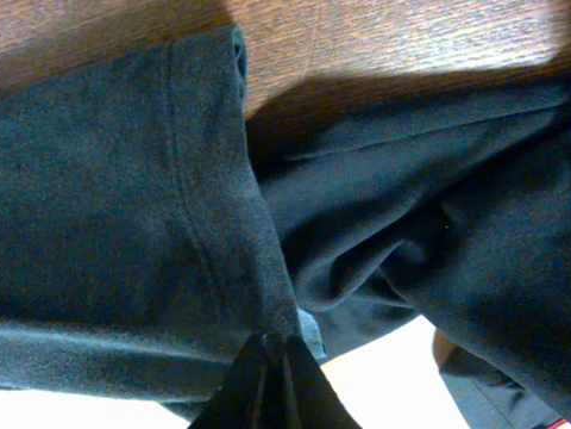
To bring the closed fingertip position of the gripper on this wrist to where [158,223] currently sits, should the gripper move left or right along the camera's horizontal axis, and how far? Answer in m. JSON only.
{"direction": "left", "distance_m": 0.043}

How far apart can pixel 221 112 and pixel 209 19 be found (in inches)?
1.28

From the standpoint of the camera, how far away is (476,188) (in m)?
0.13

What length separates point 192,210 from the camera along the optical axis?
133 mm

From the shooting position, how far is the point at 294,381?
0.07 meters

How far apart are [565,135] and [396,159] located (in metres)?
0.05

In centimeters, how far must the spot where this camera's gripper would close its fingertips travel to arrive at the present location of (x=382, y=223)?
6.2

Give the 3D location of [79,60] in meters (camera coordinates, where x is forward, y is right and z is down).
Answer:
(0.134, -0.073, -0.055)

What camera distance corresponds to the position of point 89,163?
0.13 m

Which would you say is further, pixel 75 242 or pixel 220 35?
pixel 75 242

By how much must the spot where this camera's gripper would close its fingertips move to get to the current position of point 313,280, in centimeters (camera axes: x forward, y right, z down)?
(4.6, 1.3, -1.1)

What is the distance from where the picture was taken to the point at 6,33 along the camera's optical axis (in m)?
0.13

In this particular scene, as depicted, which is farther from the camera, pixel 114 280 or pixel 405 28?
pixel 114 280

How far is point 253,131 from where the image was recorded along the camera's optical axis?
0.483ft

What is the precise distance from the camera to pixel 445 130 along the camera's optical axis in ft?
0.41

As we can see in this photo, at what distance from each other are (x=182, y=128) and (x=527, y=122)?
0.11 metres

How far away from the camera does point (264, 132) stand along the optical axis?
14.7 centimetres

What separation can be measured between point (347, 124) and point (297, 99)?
26 millimetres

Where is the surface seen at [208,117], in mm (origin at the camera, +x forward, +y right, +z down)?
(123, -25, -31)

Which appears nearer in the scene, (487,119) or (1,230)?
(487,119)

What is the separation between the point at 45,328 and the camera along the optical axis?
15.1cm

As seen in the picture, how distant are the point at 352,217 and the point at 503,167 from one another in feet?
0.17

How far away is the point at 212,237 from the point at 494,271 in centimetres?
9.3

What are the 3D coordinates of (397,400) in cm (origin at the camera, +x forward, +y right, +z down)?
(24.9, 7.2, 11.9)

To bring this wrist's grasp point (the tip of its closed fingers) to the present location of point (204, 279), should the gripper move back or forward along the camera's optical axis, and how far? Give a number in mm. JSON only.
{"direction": "forward", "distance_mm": 44}
